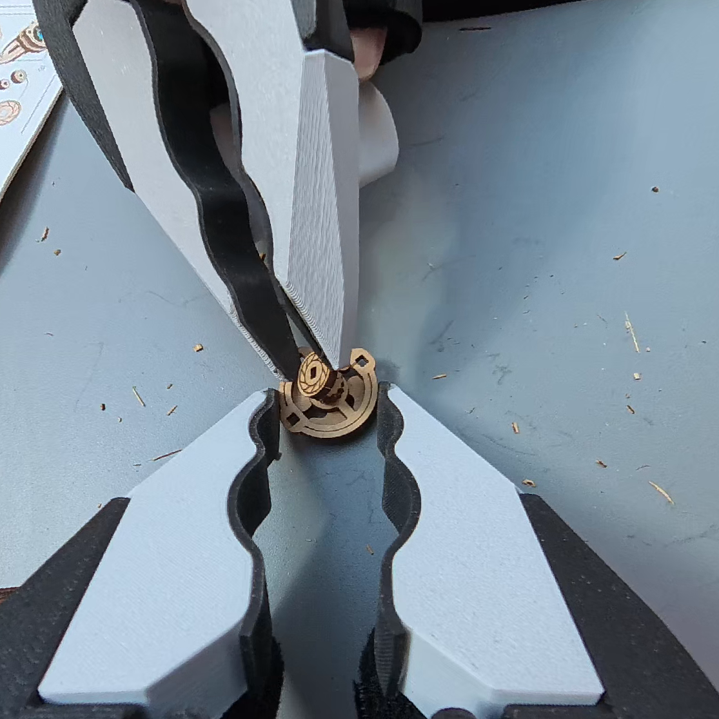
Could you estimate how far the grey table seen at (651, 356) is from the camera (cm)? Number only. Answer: 15.4
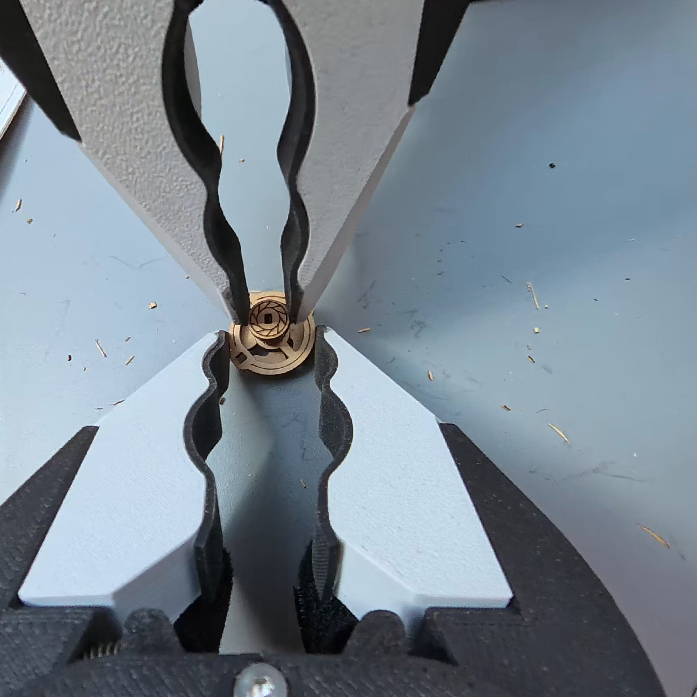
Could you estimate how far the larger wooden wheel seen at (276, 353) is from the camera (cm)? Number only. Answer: 14.8
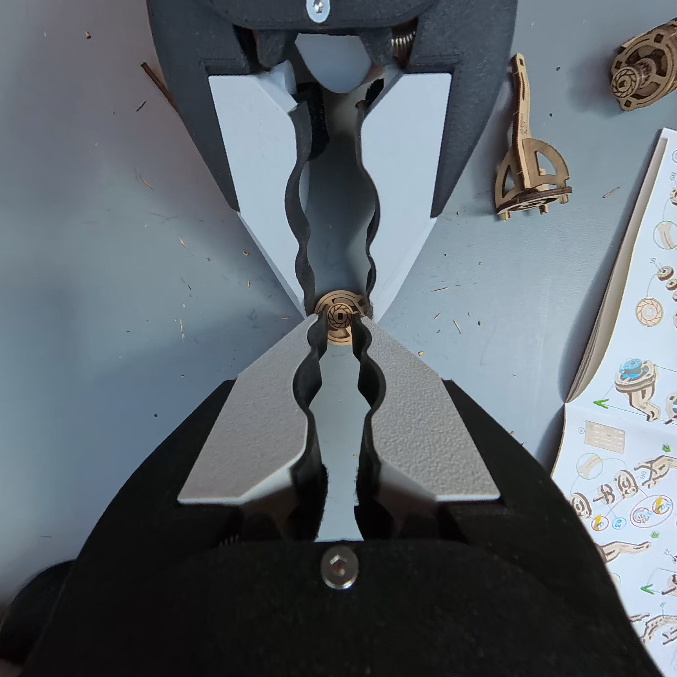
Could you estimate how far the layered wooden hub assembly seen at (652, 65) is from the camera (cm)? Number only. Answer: 14.5
